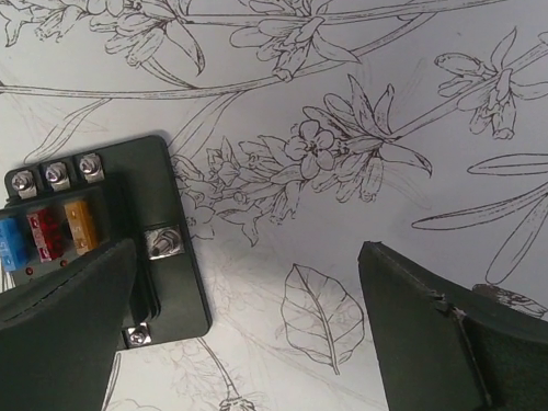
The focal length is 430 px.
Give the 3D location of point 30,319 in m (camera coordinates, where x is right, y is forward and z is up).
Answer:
(-0.045, 0.077, -0.021)

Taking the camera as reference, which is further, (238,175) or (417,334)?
(238,175)

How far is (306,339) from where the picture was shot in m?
0.182

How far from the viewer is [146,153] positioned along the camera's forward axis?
171mm

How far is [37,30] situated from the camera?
6.56 inches

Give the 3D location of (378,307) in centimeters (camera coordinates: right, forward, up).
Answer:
(3.1, 13.1, -3.1)

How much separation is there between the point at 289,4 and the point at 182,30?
0.042 meters

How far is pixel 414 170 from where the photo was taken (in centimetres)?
16.8

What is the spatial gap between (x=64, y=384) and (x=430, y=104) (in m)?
0.149

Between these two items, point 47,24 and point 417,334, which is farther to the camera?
point 47,24

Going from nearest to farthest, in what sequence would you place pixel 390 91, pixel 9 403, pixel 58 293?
pixel 9 403
pixel 58 293
pixel 390 91

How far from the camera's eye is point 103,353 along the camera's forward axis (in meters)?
0.117

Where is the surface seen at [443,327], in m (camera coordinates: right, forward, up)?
(0.034, 0.088, -0.024)

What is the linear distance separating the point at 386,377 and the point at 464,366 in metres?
0.049

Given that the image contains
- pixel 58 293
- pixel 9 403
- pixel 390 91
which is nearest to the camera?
pixel 9 403

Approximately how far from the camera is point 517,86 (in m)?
0.161

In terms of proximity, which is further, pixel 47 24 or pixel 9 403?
pixel 47 24

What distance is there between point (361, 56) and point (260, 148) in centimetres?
5.1

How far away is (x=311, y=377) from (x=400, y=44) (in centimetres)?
13.9

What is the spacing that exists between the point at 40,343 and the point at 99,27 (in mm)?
131

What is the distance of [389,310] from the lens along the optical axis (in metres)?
0.121

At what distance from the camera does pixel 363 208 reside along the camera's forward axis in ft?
0.564

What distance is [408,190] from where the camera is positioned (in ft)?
0.557
